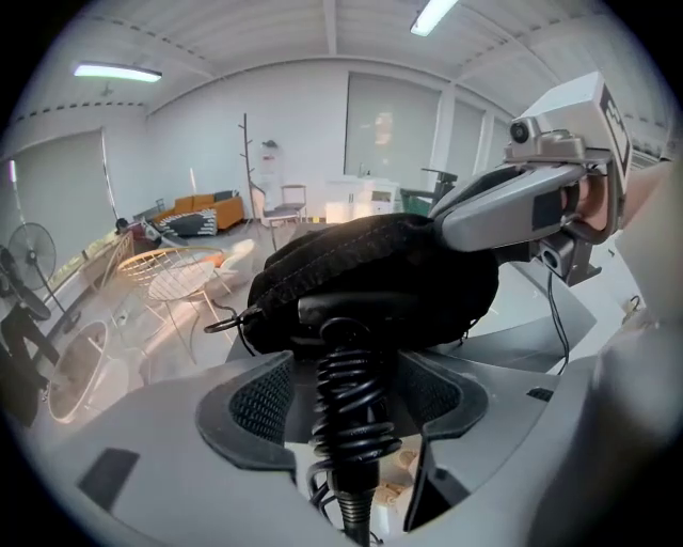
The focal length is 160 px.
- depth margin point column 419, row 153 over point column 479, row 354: 7 feet
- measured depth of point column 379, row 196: 7 feet
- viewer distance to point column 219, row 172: 7 feet
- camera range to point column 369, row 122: 7 feet
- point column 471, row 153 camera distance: 7 feet
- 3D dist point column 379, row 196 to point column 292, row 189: 4 feet
